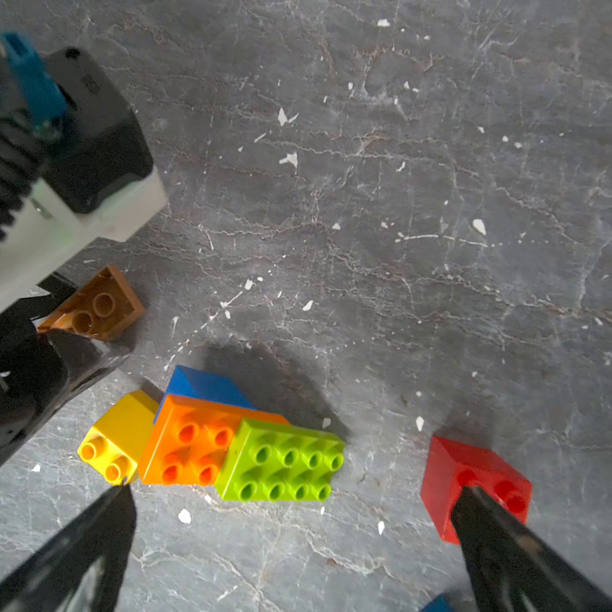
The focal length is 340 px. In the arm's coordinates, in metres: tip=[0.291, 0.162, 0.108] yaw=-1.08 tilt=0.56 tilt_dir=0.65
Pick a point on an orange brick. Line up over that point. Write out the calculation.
Orange brick: at (184, 455)
Spot straight below the gripper: (318, 427)
Gap right in the picture ≈ -0.052 m
Gap up in the picture ≈ -0.003 m
Picture right, in the arm's axes = (cos(yaw), sin(yaw)) = (cos(-1.08), sin(-1.08)) = (0.471, -0.882)
Picture up, in the arm's axes = (-sin(yaw), cos(yaw)) = (0.882, 0.471)
Move = gap right · picture right + gap up · picture up = -0.052 · (0.471, -0.882) + (-0.003) · (0.882, 0.471) = (-0.027, 0.044) m
New position = tip + move = (0.291, 0.162) + (-0.027, 0.044) = (0.264, 0.206) m
Distance to move = √((-0.027)² + 0.044²) = 0.052 m
Lined up before the move (within 0.02 m)? 0.052 ≥ 0.02, so no
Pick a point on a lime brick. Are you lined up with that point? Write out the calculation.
Lime brick: at (283, 462)
Spot straight below the gripper: (318, 427)
Gap right in the picture ≈ -0.014 m
Gap up in the picture ≈ -0.009 m
Picture right, in the arm's axes = (cos(yaw), sin(yaw)) = (cos(-1.08), sin(-1.08)) = (0.471, -0.882)
Picture up, in the arm's axes = (-sin(yaw), cos(yaw)) = (0.882, 0.471)
Move = gap right · picture right + gap up · picture up = -0.014 · (0.471, -0.882) + (-0.009) · (0.882, 0.471) = (-0.015, 0.008) m
New position = tip + move = (0.291, 0.162) + (-0.015, 0.008) = (0.276, 0.170) m
Distance to move = √((-0.015)² + 0.008²) = 0.017 m
Lined up (within 0.02 m)? 0.017 < 0.02, so yes
